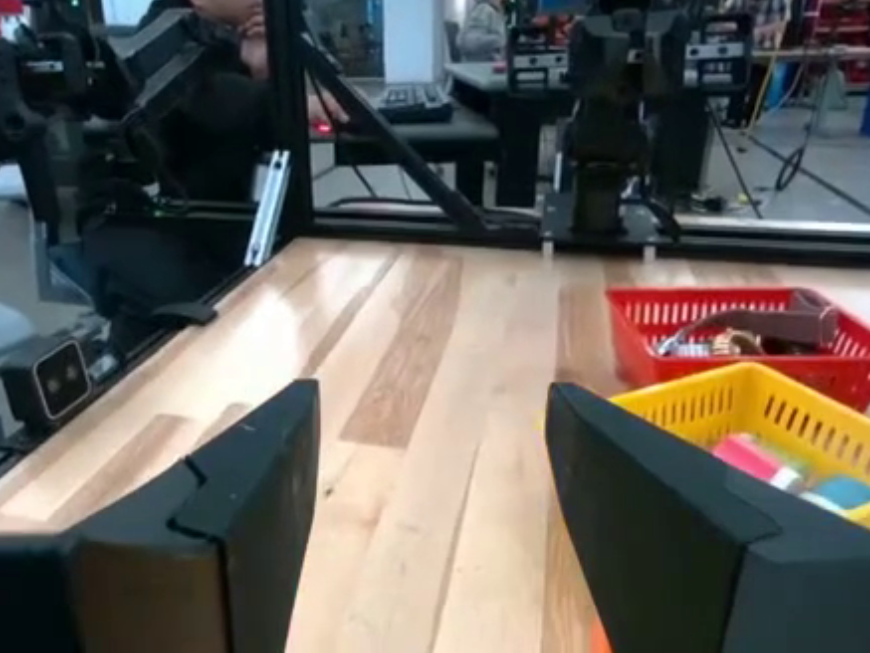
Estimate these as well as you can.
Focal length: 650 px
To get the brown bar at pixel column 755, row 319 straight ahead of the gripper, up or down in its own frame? down
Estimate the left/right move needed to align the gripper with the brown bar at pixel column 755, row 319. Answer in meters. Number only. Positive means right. 0.253
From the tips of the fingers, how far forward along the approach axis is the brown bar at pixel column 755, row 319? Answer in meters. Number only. 0.318
